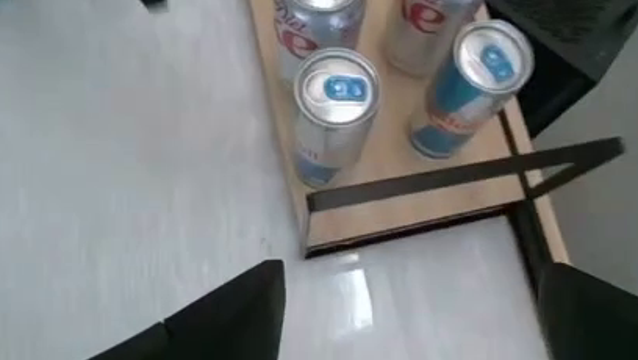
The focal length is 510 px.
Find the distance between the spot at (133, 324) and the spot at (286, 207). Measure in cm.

16 centimetres

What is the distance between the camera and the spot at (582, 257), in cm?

129 centimetres

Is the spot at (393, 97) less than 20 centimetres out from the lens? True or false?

False

